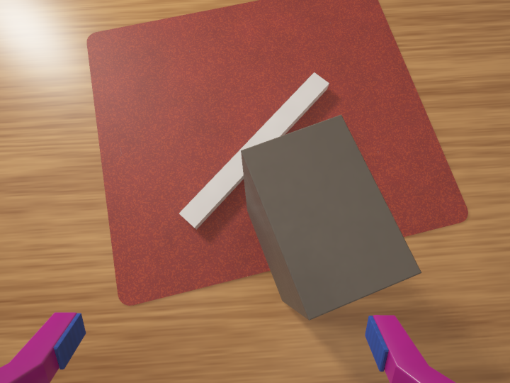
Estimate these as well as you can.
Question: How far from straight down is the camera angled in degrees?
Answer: 16

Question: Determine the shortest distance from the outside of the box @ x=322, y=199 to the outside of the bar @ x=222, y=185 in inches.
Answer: 1.3

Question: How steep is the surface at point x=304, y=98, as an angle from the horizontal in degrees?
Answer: 0

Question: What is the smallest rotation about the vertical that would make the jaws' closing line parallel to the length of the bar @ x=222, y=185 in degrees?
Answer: 49

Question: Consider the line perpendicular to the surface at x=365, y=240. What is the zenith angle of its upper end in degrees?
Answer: 0

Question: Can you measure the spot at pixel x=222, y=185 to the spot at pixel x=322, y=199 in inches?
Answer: 8.8

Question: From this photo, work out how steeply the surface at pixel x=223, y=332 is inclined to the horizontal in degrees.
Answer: 0

